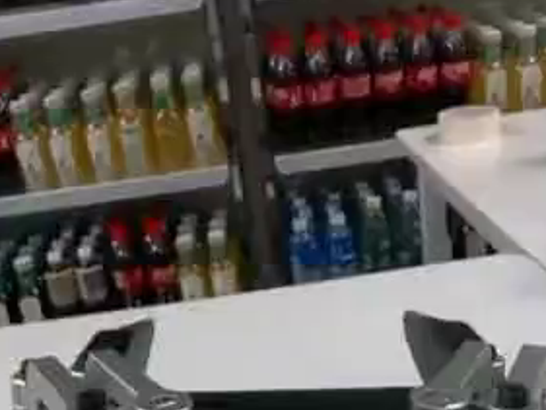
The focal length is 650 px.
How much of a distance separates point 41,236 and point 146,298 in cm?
31.9

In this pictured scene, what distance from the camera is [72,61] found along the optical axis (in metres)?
1.572

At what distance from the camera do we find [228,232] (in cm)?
145.9

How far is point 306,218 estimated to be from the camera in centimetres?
141.7

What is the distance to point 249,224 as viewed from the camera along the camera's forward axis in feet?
4.373

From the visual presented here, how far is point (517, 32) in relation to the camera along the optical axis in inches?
51.99

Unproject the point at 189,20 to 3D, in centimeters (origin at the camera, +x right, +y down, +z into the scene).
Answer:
(-20.5, -45.1, 157.0)

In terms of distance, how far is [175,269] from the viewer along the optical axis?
1413 mm

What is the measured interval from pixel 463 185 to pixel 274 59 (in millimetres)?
587

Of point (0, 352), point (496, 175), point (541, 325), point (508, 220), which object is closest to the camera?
point (541, 325)

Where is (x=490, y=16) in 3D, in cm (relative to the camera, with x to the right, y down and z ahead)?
(52.9, -45.7, 156.0)

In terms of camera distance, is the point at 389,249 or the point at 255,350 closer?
the point at 255,350

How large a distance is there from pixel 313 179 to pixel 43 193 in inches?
24.44

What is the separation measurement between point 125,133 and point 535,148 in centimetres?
79.3

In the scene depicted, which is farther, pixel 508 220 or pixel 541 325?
pixel 508 220

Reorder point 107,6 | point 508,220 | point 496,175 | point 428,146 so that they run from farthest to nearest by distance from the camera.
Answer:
point 107,6 → point 428,146 → point 496,175 → point 508,220

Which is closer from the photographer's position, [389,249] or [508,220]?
[508,220]

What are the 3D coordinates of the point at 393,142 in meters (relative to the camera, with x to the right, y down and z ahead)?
(0.248, -0.128, 1.332)

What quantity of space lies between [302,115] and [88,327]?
846mm

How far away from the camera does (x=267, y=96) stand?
1317 millimetres

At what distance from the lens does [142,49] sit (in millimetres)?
1582

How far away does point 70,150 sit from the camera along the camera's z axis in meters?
1.339

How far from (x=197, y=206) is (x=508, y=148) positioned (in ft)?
2.540
